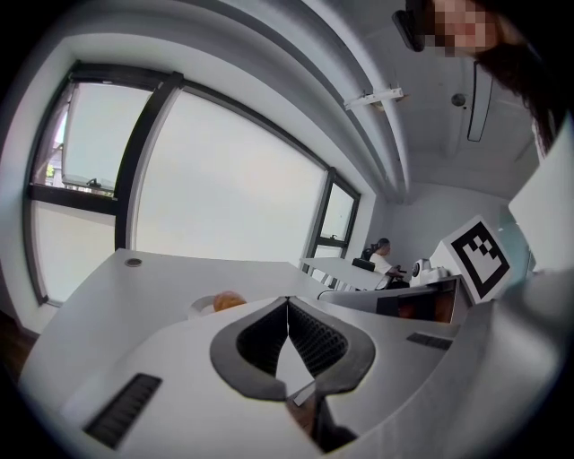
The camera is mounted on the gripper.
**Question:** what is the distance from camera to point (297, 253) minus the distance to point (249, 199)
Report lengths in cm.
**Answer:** 49 cm.

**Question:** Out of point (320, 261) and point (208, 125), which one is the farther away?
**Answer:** Point (320, 261).

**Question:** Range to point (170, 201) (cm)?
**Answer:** 69 cm.

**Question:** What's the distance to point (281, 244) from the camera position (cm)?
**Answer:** 133 cm.

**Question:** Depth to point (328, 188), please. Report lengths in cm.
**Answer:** 148 cm.

